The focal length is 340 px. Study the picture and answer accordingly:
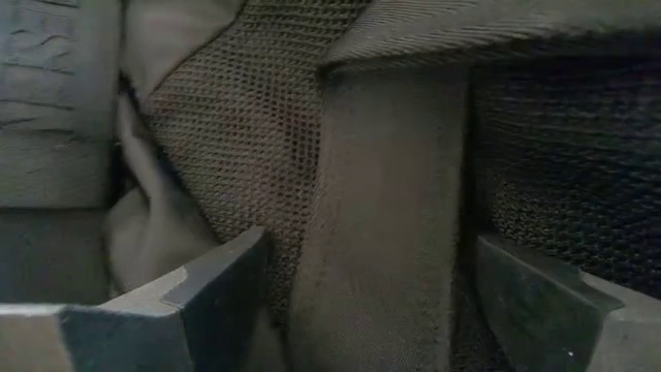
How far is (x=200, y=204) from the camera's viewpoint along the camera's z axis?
12.2 centimetres

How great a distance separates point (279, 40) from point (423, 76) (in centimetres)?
4.9

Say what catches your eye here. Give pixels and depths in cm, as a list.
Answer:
- backpack [382, 207]: 10.2 cm

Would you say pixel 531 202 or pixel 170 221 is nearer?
pixel 531 202

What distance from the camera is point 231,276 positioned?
0.265ft

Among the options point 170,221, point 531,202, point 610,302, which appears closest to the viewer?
point 610,302

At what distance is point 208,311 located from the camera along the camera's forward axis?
0.069 meters

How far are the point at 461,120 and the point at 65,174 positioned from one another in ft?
0.475

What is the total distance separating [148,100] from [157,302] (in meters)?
0.092

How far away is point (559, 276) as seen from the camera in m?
0.071

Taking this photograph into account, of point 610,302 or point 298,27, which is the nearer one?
point 610,302

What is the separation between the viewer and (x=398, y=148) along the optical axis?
0.100 meters

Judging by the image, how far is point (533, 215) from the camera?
0.278 feet

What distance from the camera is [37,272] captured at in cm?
12.4

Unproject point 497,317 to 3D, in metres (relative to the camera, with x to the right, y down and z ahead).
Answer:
(0.043, 0.033, 0.086)

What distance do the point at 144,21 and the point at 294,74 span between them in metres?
0.066

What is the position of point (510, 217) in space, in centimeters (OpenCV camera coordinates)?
(4.7, 0.7, 8.8)

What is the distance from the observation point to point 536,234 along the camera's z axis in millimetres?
84
